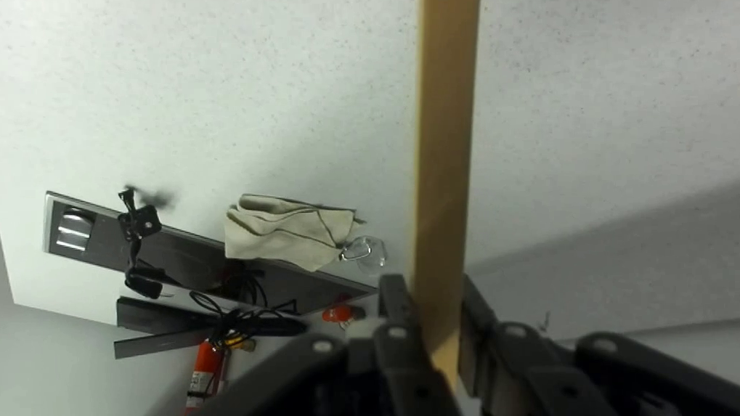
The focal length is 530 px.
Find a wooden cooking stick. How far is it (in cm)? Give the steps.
Position in the image: (446, 187)
Endpoints: (416, 181), (467, 183)
Size in the image = √((467 − 416)² + (183 − 181)²) = 51 px
True size ≈ 1.3 cm
Depth = focal length × true size / size in the image = 530 × 1.3 / 51 = 13.5 cm
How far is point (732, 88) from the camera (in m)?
0.345
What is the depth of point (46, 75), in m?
0.432
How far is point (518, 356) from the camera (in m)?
0.117
